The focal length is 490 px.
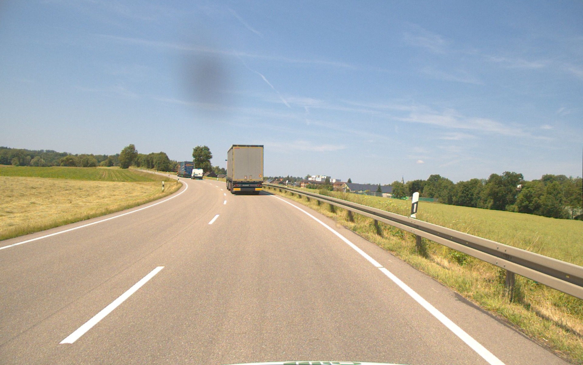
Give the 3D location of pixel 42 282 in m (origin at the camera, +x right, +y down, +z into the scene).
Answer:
(-3.81, 1.46, 7.34)

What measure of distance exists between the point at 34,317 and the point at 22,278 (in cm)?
250

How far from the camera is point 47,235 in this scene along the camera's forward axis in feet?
43.6

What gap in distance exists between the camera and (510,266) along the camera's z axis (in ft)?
20.7

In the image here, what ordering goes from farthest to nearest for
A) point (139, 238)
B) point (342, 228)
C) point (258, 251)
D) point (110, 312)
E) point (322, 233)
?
point (342, 228)
point (322, 233)
point (139, 238)
point (258, 251)
point (110, 312)

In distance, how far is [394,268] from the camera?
8.36 metres

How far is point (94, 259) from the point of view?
931cm

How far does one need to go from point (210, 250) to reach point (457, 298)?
5.71 m

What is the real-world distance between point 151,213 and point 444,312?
17.6 m

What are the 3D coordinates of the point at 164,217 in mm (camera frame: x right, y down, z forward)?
(-5229, 1418, 19377)

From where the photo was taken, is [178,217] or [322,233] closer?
[322,233]

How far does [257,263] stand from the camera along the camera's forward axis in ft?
29.4

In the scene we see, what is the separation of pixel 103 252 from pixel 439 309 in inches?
283

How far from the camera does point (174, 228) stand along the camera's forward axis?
49.2 feet

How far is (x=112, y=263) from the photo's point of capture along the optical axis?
8.96m

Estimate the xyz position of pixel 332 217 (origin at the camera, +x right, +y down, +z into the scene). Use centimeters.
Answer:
(143, 143, 1918)

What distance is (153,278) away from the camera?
7.58m

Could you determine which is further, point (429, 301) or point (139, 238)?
point (139, 238)

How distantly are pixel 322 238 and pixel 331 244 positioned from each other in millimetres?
1270

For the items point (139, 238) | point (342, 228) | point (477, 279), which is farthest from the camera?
point (342, 228)

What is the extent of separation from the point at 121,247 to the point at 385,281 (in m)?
6.30

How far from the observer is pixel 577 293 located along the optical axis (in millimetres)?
4905
